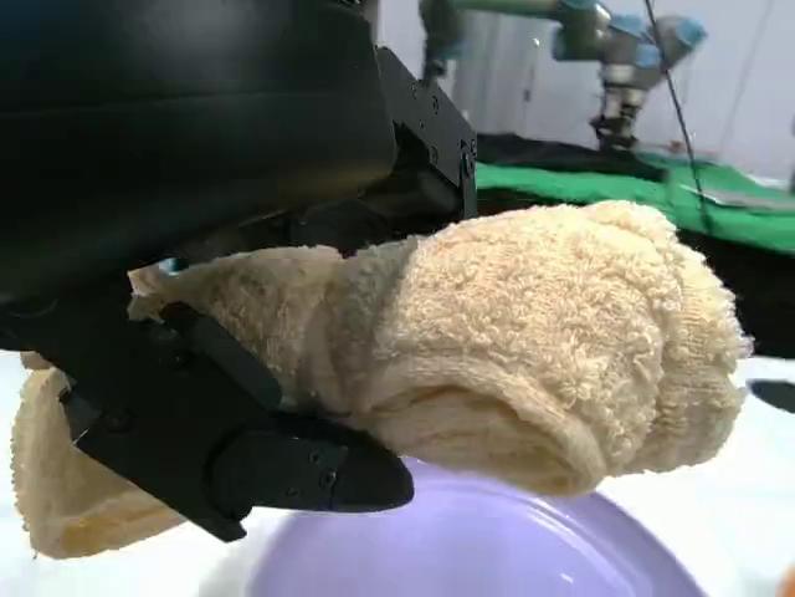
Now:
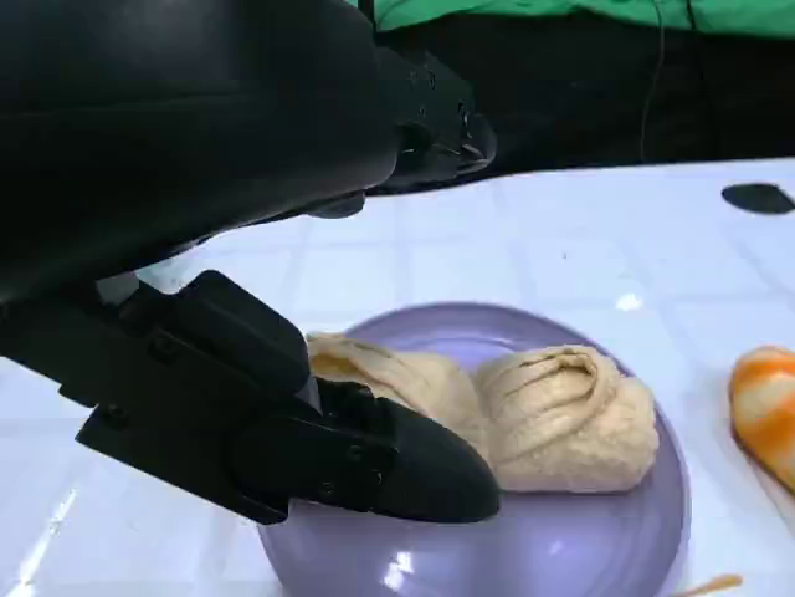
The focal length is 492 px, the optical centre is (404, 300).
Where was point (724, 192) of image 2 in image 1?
[755, 386]
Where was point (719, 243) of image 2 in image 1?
[753, 436]
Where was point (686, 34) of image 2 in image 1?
[704, 236]
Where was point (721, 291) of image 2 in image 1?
[760, 488]
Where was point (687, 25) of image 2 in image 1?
[704, 231]
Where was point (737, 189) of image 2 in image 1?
[770, 386]
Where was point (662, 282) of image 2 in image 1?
[696, 469]
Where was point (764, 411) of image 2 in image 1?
out of view
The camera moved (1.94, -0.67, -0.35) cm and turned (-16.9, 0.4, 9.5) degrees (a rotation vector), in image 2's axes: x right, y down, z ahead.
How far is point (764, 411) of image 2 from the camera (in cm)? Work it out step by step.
Same point in image 1: out of view, so can't triangulate
Estimated depth ≈ 23.1 cm
